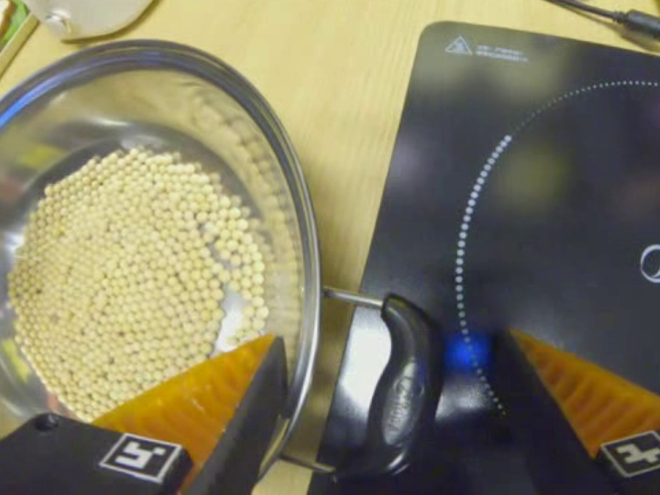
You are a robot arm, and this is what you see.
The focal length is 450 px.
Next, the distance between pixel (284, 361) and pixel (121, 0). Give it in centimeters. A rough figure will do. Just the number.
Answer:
35
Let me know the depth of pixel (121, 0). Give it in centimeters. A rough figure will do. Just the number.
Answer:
30
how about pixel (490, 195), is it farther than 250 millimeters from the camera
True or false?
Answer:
False.
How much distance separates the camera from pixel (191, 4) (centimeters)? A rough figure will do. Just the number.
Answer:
33
